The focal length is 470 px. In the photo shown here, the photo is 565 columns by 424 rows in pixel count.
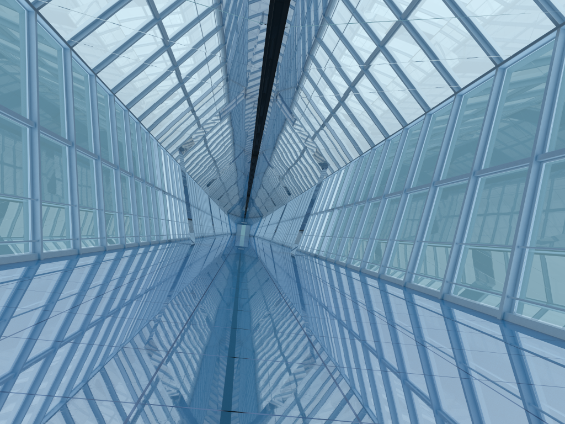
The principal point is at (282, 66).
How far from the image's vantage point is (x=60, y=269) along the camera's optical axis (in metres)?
6.70

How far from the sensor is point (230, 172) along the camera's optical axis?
25.9 m

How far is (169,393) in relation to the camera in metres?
2.23

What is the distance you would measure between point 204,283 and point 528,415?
17.0 feet

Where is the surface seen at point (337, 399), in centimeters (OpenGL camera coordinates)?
(28, -171, -239)

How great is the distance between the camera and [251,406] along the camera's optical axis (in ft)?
7.15

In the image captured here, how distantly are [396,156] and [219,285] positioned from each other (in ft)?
30.8

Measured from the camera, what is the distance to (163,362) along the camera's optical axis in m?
2.73

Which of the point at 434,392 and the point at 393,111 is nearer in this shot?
the point at 434,392

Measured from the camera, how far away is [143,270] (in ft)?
25.3

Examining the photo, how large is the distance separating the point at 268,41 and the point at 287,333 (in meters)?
4.54

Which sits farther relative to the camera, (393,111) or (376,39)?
(393,111)

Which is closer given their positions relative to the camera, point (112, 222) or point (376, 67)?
point (376, 67)

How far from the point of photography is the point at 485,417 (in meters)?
2.37

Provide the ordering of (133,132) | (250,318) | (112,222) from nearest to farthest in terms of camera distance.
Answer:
(250,318) → (112,222) → (133,132)

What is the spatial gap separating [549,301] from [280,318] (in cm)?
3564

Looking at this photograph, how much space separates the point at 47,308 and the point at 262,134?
1090cm

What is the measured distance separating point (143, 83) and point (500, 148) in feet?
102

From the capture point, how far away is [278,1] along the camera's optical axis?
20.5 ft

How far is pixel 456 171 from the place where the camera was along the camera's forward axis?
3170 cm

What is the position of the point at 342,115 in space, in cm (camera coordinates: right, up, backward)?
(161, -131, -1260)

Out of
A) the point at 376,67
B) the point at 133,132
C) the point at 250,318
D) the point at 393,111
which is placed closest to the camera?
the point at 250,318

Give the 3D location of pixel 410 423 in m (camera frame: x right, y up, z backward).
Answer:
(0.59, -1.66, -2.17)
